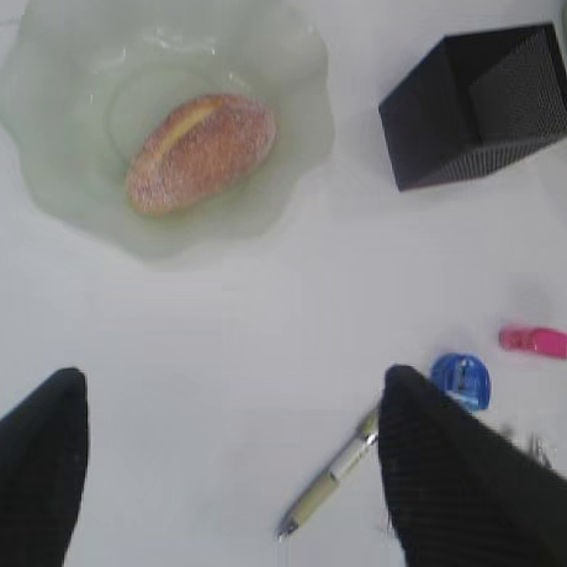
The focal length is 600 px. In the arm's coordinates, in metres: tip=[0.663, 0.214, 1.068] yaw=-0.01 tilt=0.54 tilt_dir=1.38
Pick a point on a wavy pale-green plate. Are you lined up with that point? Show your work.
Wavy pale-green plate: pixel (63, 93)
Spot straight below the gripper: (180, 367)
Offset right in the image ~ -0.085 m
Offset up in the image ~ 0.185 m
Image right, in the arm's axes = (cos(yaw), sin(yaw)) = (cos(-0.01), sin(-0.01)) = (1.000, -0.010)
Image up, in the arm's axes = (-sin(yaw), cos(yaw)) = (0.010, 1.000)
Move = offset right * image right + offset up * image up = -0.085 * (1.000, -0.010) + 0.185 * (0.010, 1.000) = (-0.083, 0.186) m
Target = tip + move = (0.663, 0.214) + (-0.083, 0.186) = (0.580, 0.400) m
Distance to move = sqrt((-0.083)**2 + 0.186**2) = 0.204 m
Lined up (within 0.02 m)? 0.204 >= 0.02, so no
